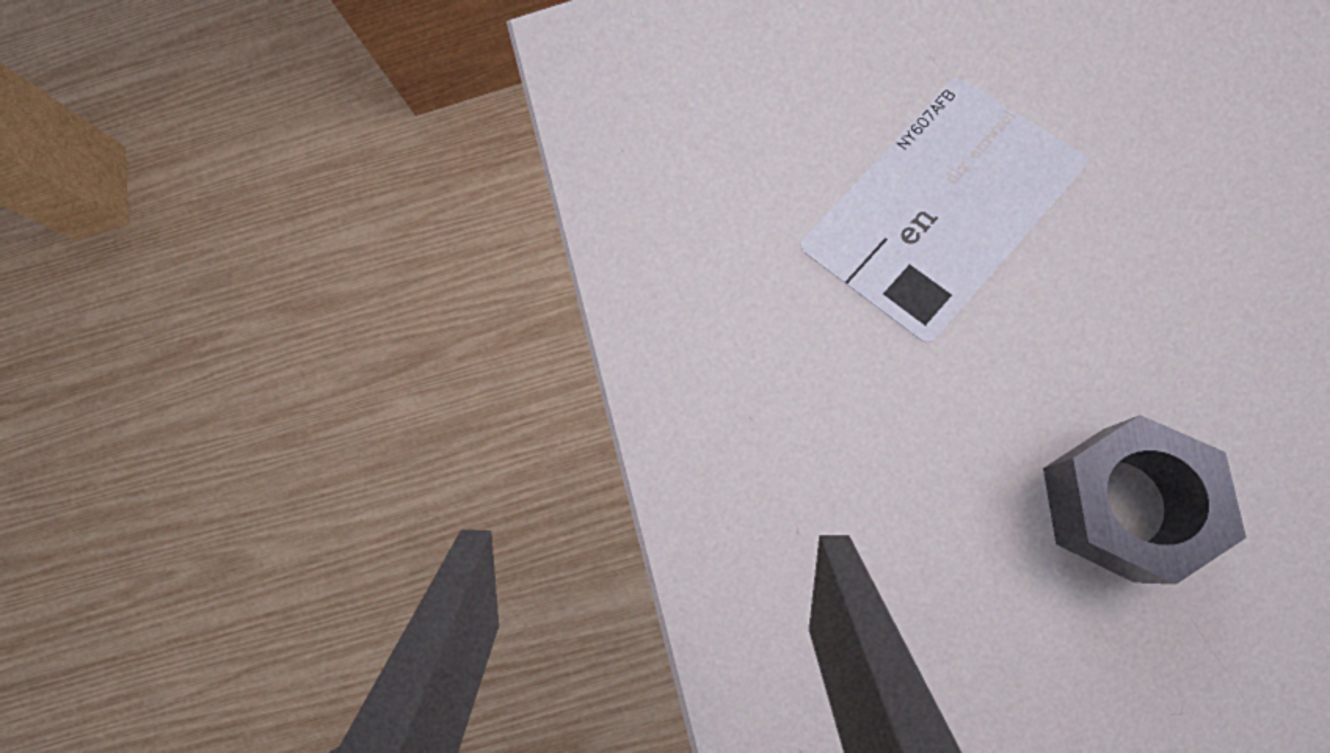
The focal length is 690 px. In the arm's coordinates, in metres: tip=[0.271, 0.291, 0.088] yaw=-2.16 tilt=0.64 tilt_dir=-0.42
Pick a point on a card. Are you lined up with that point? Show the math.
Card: at (943, 207)
Spot straight below the gripper: (686, 576)
Offset right in the image ~ 0.086 m
Offset up in the image ~ 0.120 m
Image right, in the arm's axes = (cos(yaw), sin(yaw)) = (cos(-2.16), sin(-2.16)) = (-0.556, -0.831)
Image up, in the arm's axes = (-sin(yaw), cos(yaw)) = (0.831, -0.556)
Move = offset right * image right + offset up * image up = 0.086 * (-0.556, -0.831) + 0.120 * (0.831, -0.556) = (0.052, -0.138) m
Target = tip + move = (0.271, 0.291) + (0.052, -0.138) = (0.323, 0.153) m
Length of the move = sqrt(0.052**2 + (-0.138)**2) = 0.147 m
Lined up (within 0.02 m)? 0.147 >= 0.02, so no
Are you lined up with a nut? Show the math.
Nut: at (1180, 485)
Spot straight below the gripper: (686, 576)
Offset right in the image ~ 0.139 m
Offset up in the image ~ 0.027 m
Image right, in the arm's axes = (cos(yaw), sin(yaw)) = (cos(-2.16), sin(-2.16)) = (-0.556, -0.831)
Image up, in the arm's axes = (-sin(yaw), cos(yaw)) = (0.831, -0.556)
Move = offset right * image right + offset up * image up = 0.139 * (-0.556, -0.831) + 0.027 * (0.831, -0.556) = (-0.055, -0.131) m
Target = tip + move = (0.271, 0.291) + (-0.055, -0.131) = (0.216, 0.160) m
Length of the move = sqrt((-0.055)**2 + (-0.131)**2) = 0.142 m
Lined up (within 0.02 m)? 0.142 >= 0.02, so no
